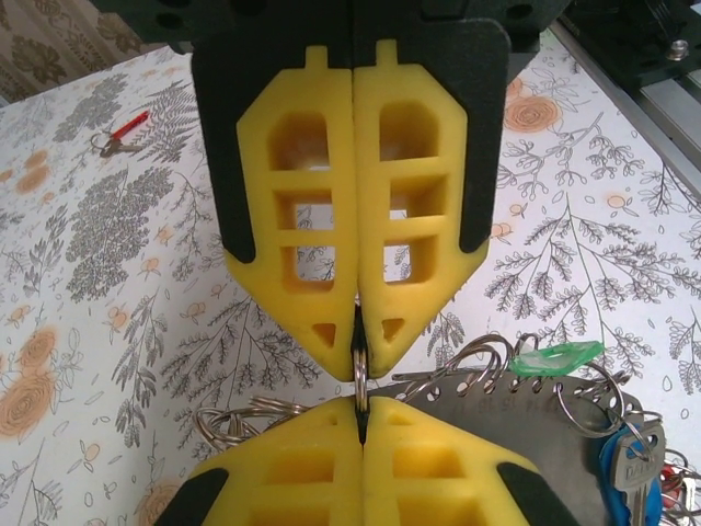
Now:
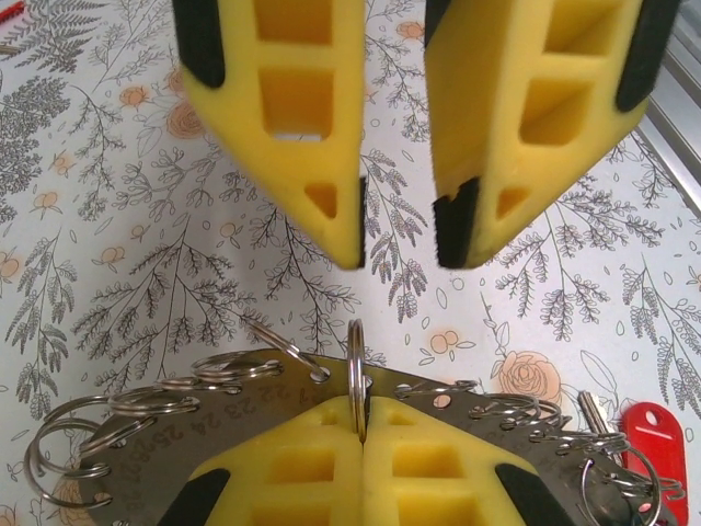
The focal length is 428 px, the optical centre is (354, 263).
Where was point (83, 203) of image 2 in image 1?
[177, 266]
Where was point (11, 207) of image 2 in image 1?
[125, 271]
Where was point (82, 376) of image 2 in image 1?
[165, 412]
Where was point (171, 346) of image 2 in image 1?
[236, 389]
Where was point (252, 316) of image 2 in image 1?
[305, 363]
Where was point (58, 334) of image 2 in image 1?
[150, 376]
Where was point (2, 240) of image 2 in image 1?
[116, 297]
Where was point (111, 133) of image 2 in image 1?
[202, 208]
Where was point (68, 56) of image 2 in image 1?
[175, 149]
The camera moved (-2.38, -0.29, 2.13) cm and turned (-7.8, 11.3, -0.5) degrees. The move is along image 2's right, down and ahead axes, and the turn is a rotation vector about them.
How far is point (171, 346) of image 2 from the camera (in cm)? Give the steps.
Same point in image 1: (236, 389)
Lens distortion: small
Corrected for the turn = (236, 389) rotated by (7.8, -11.3, 0.5) degrees = (143, 333)
Disparity in x = 143 - 171 = -28 px
Pixels from centre = 143 - 354 = -211 px
Depth = (focal length * move right - pixels from centre * move ahead) / disparity = (428 * (-2.38) - (-211) * 2.13) / (-28) = (-1018.64 - (-449.43)) / (-28) = -569.21 / (-28) = 20.3 cm
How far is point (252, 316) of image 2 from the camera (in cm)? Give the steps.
Same point in image 1: (305, 363)
Lens distortion: small
Corrected for the turn = (305, 363) rotated by (7.8, -11.3, 0.5) degrees = (218, 305)
Disparity in x = 218 - 252 = -34 px
Pixels from centre = 218 - 354 = -136 px
Depth = (focal length * move right - pixels from centre * move ahead) / disparity = (428 * (-2.38) - (-136) * 2.13) / (-34) = (-1018.64 - (-289.68)) / (-34) = -728.96 / (-34) = 21.4 cm
